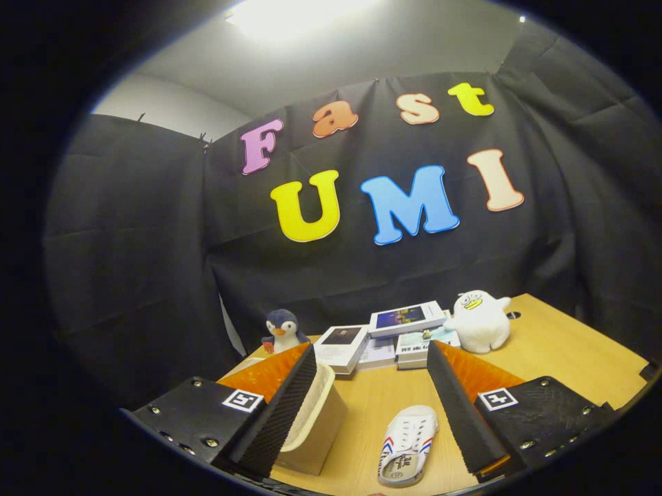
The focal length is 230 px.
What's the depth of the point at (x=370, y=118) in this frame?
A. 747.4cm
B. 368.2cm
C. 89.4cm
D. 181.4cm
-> C
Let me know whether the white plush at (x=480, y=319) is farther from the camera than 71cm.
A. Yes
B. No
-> B
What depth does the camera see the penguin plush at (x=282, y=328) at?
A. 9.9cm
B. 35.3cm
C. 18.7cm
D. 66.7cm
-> D
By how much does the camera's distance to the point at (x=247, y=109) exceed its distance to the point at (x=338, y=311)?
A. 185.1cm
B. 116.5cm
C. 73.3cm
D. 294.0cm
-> B
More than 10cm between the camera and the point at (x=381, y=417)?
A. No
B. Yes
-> B
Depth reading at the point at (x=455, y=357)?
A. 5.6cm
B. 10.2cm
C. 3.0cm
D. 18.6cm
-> B
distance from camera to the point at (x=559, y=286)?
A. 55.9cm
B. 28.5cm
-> A
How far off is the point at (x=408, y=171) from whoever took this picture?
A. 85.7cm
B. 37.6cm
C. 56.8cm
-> A
